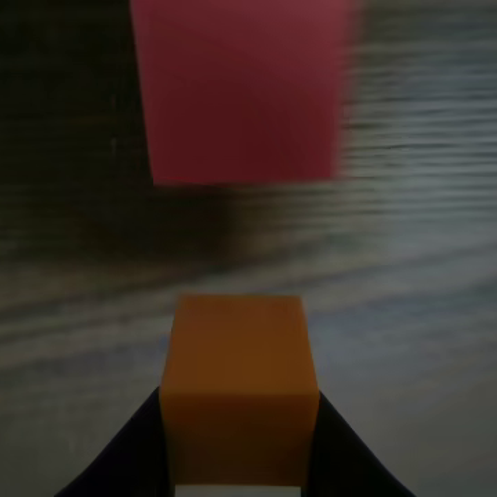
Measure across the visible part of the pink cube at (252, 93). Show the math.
Actual size ≈ 2.6 cm
Edge pixels: (141, 93), (344, 93)
Size in pixels = 344 - 141 = 203 px
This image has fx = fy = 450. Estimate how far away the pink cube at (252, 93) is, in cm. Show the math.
Distance = focal length × actual size / size in pixels = 450 × 2.6 / 203 = 5.8 cm
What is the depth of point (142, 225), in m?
0.12
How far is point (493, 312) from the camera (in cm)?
13.7
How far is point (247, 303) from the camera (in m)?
0.10
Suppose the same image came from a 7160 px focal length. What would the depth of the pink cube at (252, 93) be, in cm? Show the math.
Distance = focal length × actual size / size in pixels = 7160 × 2.6 / 203 = 91.7 cm
